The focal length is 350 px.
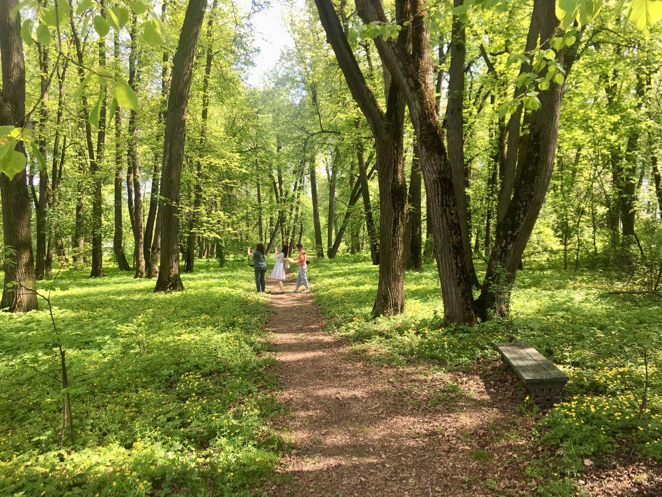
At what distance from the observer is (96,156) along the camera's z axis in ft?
55.4

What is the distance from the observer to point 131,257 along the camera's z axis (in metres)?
26.9

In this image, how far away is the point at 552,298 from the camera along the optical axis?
9.02m

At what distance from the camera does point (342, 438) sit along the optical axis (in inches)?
161

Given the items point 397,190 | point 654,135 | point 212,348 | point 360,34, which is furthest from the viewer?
point 654,135

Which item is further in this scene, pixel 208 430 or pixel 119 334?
pixel 119 334

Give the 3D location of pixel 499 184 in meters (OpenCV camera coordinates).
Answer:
(6.99, -2.65, 14.47)

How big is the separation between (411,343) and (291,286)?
981 centimetres

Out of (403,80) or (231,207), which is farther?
(231,207)

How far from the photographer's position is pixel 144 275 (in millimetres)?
16609

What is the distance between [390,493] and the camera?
10.7 feet

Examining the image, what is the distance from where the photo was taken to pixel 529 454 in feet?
11.3

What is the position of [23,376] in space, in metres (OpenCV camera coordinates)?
(-4.25, 1.77, 4.83)

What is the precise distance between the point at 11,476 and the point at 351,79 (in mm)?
7398

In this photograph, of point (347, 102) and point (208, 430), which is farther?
point (347, 102)

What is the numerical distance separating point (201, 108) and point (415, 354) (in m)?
15.9

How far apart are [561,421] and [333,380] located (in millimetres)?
3096

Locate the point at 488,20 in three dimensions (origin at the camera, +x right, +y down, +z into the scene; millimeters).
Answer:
(5366, -7756, 11883)

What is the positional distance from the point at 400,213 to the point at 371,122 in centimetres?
205

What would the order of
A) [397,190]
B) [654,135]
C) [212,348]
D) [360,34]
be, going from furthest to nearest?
[654,135] → [397,190] → [212,348] → [360,34]

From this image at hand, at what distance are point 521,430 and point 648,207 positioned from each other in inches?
676

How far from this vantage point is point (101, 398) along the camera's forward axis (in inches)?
173

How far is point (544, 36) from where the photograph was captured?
5738mm
